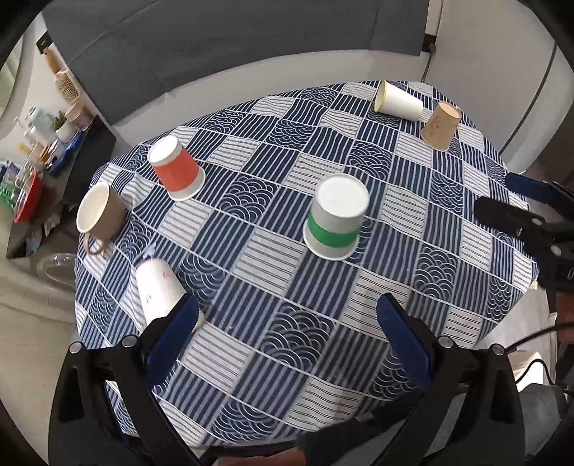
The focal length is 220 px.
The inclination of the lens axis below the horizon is 66 degrees.
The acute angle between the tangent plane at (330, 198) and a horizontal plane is 1 degree.
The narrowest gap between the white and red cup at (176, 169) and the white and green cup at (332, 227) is 178 mm.
